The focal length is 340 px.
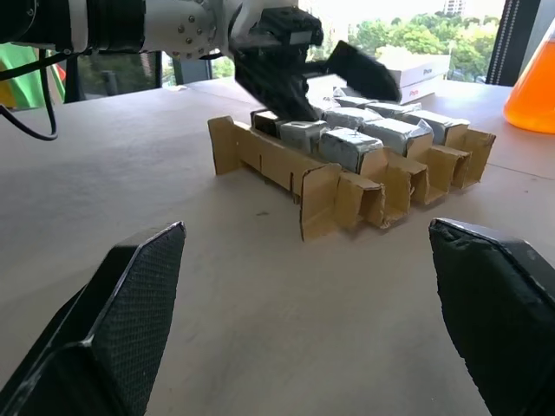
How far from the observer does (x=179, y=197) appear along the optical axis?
0.944 ft

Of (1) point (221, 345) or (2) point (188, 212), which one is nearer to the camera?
(1) point (221, 345)

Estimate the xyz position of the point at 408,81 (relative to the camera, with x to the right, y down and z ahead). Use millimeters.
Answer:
(202, -187, 503)

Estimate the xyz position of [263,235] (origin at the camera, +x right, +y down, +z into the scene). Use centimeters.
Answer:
(-0.6, 1.9, 23.0)

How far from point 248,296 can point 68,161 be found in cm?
30.2

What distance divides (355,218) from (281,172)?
0.260ft

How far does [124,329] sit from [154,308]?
0.52 inches

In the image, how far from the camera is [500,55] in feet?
2.38

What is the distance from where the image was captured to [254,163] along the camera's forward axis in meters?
0.31

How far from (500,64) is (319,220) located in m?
0.75

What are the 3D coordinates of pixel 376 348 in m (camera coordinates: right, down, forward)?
(0.044, 0.061, 0.145)

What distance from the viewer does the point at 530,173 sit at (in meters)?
0.31

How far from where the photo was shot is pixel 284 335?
156 mm

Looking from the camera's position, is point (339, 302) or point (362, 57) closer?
point (339, 302)

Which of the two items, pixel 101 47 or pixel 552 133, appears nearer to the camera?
pixel 101 47

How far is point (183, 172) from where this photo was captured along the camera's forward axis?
13.14 inches

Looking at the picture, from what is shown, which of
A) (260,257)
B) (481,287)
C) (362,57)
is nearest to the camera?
(481,287)

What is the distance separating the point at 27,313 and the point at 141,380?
0.15 meters

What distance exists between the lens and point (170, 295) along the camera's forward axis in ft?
0.29

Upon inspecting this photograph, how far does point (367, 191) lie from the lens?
8.83 inches

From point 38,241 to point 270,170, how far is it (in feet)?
0.59

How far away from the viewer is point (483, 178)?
30.3 centimetres

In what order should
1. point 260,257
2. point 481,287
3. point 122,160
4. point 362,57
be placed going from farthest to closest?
point 122,160 > point 362,57 > point 260,257 > point 481,287
